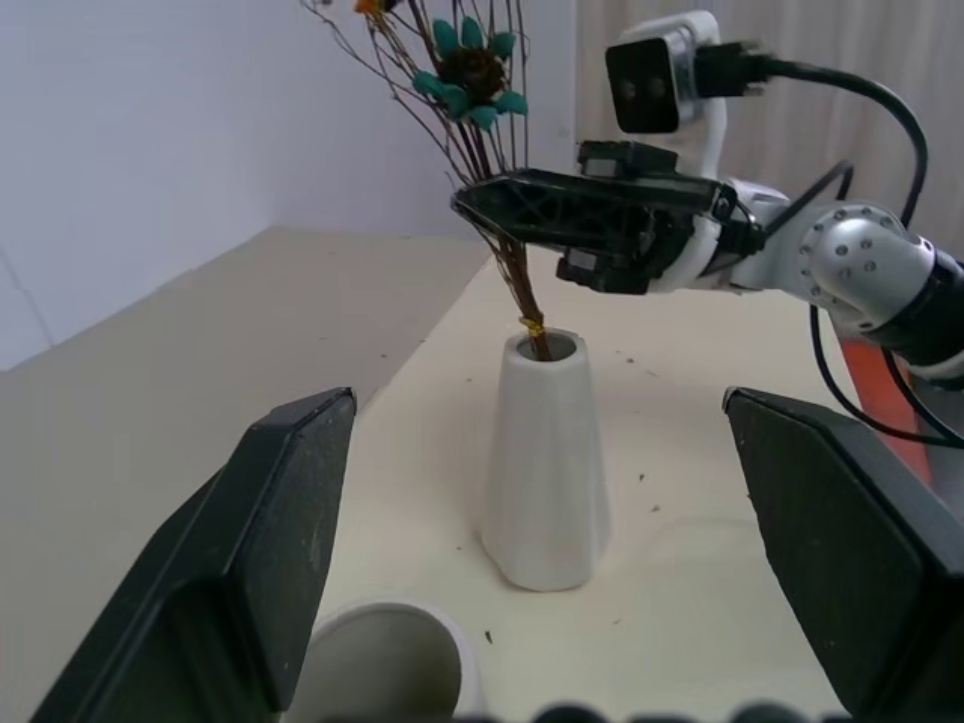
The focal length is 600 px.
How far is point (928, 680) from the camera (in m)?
0.062
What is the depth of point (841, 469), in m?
0.071
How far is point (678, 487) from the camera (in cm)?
39.7
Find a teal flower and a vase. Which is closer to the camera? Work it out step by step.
Teal flower: pixel (467, 86), depth: about 20.9 cm
Vase: pixel (547, 518), depth: about 31.0 cm
Depths: 20.9 < 31.0
Answer: teal flower
